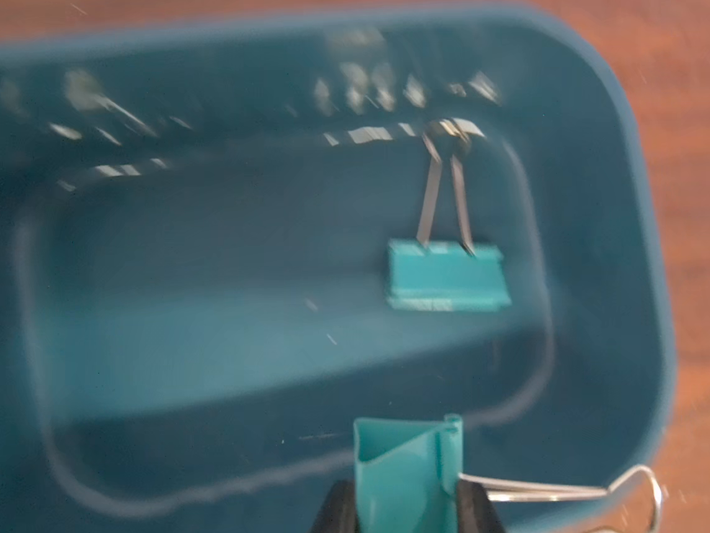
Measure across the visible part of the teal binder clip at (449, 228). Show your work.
Physical size ≈ 8.3 cm
Edges: (449, 311), (451, 121)
Size in pixels = √((451 − 449)² + (311 − 121)²) = 190 px
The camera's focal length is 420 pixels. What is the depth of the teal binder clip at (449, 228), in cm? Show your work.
Depth = focal length × physical size / size in pixels = 420 × 8.3 / 190 = 18.3 cm
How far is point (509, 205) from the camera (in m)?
0.202
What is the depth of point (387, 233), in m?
0.191
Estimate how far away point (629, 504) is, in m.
0.212
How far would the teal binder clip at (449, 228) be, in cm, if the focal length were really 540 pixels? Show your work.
Depth = focal length × physical size / size in pixels = 540 × 8.3 / 190 = 23.6 cm
